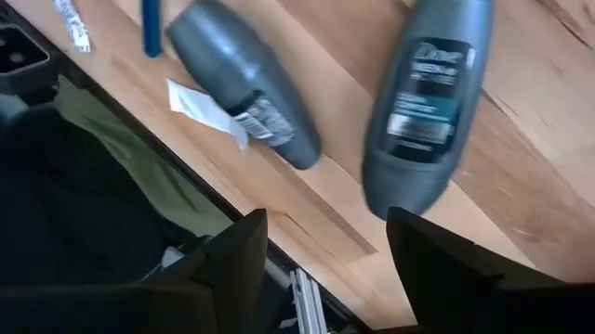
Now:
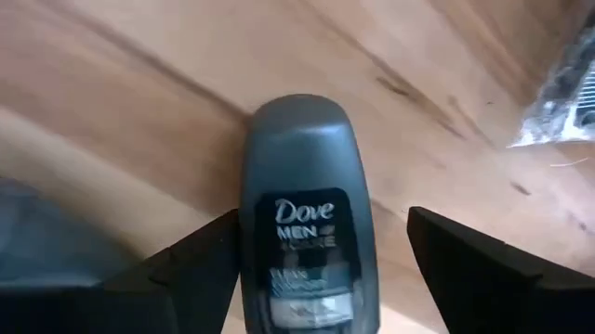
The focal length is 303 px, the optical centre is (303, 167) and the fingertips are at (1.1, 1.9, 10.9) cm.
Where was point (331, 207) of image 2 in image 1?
[459, 56]
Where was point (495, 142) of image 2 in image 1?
out of view
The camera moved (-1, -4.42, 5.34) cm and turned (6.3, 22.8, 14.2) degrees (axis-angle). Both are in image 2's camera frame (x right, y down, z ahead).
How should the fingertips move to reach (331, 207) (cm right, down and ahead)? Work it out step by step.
Match in image 1: (459, 56)
Lens distortion: small
Corrected for the turn = (459, 56) rotated by (-6.3, -22.8, -14.2) degrees = (302, 85)
Disparity in y = 85 - 207 = -122 px
Pixels from centre = 85 - 167 = -82 px
Depth = (focal length * move down - pixels from centre * move ahead) / disparity = (303 * (-4.42) - (-82) * 5.34) / (-122) = (-1339.26 - (-437.88)) / (-122) = -901.38 / (-122) = 7.4 cm
Right of the camera = (x - centre x) * depth / focal length = (331 - 303) * 7.4 / 303 = 0.7 cm
Down from the camera = (y - centre y) * depth / focal length = (207 - 167) * 7.4 / 303 = 1.0 cm
Offset = (right, down, depth) - fingertips = (0.7, 1.0, 7.4) - (1.1, 1.9, 10.9) = (-0.4, -0.9, -3.5) cm
Between the fingers? no
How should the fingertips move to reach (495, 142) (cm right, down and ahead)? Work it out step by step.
Match in image 1: out of view, so can't triangulate
Estimated depth: about 10.6 cm
Right of the camera = (x - centre x) * depth / focal length = (495 - 303) * 10.6 / 303 = 6.7 cm
Down from the camera = (y - centre y) * depth / focal length = (142 - 167) * 10.6 / 303 = -0.9 cm
Offset = (right, down, depth) - fingertips = (6.7, -0.9, 10.6) - (1.1, 1.9, 10.9) = (5.6, -2.8, -0.3) cm
Between the fingers? no
